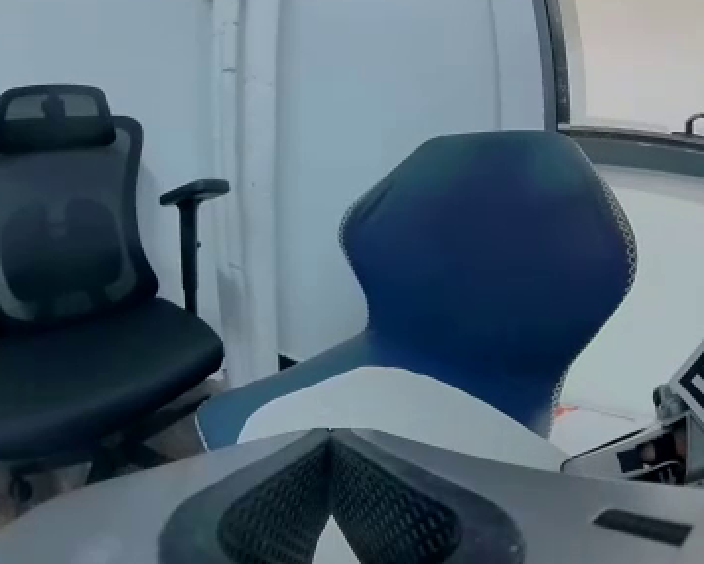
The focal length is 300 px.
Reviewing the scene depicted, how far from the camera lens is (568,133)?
68.8 centimetres

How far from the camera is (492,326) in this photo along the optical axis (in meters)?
0.446

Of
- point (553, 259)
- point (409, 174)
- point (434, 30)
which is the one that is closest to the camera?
point (553, 259)

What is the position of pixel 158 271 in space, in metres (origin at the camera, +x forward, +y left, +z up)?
(0.936, 0.688, 0.040)

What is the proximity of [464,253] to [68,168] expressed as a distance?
0.946 m

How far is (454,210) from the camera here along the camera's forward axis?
47.0cm

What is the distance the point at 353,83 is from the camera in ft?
2.409

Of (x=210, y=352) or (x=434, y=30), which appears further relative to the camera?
(x=434, y=30)

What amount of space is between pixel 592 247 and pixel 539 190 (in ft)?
0.359

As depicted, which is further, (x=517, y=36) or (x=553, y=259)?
(x=517, y=36)

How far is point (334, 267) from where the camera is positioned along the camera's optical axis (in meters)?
0.898

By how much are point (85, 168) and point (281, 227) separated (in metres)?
0.617

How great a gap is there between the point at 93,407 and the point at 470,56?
972mm

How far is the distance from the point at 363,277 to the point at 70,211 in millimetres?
751

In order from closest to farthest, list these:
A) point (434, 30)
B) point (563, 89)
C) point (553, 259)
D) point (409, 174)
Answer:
point (553, 259) < point (409, 174) < point (434, 30) < point (563, 89)

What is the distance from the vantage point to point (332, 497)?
96 mm

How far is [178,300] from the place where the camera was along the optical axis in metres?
1.013

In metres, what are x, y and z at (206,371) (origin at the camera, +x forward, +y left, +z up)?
(0.458, 0.246, -0.154)

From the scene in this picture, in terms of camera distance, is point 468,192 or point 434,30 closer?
point 468,192

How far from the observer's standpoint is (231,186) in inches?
29.81

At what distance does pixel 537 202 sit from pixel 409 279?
0.239 meters

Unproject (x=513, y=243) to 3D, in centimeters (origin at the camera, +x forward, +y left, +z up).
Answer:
(41.4, -23.8, 5.6)

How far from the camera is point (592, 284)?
1.110 ft
